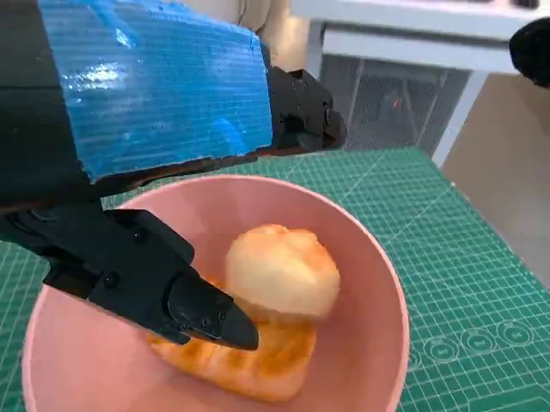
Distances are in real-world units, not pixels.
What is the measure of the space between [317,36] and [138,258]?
993mm

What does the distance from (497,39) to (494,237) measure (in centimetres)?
70.7

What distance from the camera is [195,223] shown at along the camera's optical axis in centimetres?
25.2

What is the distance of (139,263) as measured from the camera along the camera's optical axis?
0.08 meters

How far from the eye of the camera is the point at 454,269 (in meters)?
0.32

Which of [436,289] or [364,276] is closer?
[364,276]

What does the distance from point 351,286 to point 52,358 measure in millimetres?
175

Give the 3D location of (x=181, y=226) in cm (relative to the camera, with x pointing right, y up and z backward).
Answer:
(-6.7, -1.3, -24.5)

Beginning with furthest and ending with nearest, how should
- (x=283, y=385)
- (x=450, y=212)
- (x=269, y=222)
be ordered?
(x=450, y=212) > (x=269, y=222) > (x=283, y=385)

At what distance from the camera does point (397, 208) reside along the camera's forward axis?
0.38 metres

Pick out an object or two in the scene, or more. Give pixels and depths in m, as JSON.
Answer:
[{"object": "pink bowl", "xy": [378, 284], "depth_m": 0.209}]

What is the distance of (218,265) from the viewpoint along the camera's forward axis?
0.875 ft

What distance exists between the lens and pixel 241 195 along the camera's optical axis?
0.847 ft

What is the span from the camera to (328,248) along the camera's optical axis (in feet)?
0.81

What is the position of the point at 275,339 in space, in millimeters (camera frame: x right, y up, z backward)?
(1, -83, -211)

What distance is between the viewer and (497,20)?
2.562 feet

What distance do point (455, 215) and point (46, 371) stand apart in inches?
15.13

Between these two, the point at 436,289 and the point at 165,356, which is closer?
the point at 165,356
